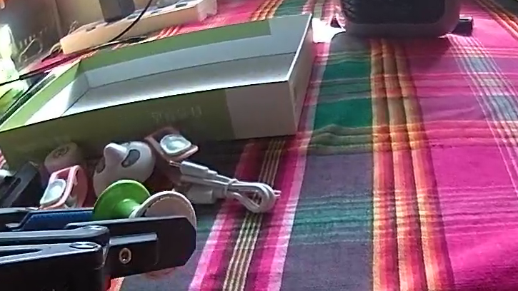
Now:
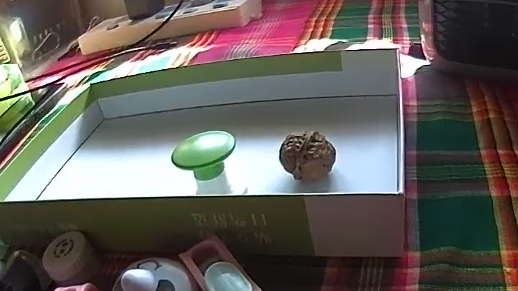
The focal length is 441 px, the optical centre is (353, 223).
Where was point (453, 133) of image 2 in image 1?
[352, 68]
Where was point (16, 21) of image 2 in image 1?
[4, 28]
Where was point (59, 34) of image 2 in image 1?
[42, 40]
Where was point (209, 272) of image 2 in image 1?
[163, 140]
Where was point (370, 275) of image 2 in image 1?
[275, 144]
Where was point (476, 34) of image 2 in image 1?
out of view
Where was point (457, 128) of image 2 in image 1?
[356, 65]
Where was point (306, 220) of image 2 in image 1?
[227, 107]
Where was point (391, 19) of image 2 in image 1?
[322, 6]
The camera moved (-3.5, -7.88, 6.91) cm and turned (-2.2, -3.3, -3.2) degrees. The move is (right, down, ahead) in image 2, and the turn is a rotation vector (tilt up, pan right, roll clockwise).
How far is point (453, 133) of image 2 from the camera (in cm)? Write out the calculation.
Match in image 1: (352, 68)
Lens distortion: too large to triangulate
Depth by eye ≈ 25.5 cm
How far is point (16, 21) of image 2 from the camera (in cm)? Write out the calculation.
Match in image 1: (4, 28)
Lens distortion: too large to triangulate
Depth by eye ≈ 45.0 cm
